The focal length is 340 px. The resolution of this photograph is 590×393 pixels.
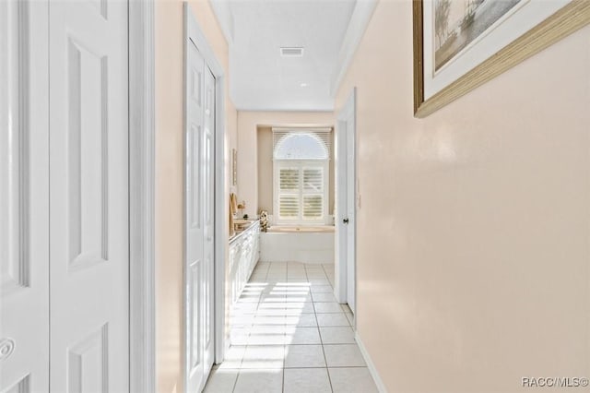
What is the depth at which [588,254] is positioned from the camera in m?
0.63

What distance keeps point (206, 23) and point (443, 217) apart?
5.84 feet

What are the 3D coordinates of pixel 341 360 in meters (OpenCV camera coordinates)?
(0.35, 1.24, 2.57)

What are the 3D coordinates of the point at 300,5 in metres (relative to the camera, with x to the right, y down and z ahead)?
(0.04, -1.59, 2.84)

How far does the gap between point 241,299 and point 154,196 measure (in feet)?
10.1

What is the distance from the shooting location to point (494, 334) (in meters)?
0.93

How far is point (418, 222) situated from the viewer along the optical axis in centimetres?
150

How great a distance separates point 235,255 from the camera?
3762 millimetres

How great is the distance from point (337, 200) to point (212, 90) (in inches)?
81.1

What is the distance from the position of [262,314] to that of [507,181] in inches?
123

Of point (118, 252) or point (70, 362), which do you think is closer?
point (70, 362)

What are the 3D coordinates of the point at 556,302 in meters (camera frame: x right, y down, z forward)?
(0.54, 0.22, 0.70)

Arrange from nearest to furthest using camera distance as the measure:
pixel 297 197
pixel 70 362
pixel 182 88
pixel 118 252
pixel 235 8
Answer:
pixel 70 362 < pixel 118 252 < pixel 182 88 < pixel 235 8 < pixel 297 197

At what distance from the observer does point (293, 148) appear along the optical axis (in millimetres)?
7047

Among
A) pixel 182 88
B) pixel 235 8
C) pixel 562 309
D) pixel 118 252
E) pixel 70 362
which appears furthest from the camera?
pixel 235 8

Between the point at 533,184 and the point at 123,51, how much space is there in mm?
1296

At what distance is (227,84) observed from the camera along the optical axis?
2.71m

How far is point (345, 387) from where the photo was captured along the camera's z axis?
2.21m

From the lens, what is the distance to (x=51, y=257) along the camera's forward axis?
0.82m

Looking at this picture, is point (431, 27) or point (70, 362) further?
point (431, 27)

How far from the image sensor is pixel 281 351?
8.91 ft

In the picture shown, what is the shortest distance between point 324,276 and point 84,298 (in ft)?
15.1
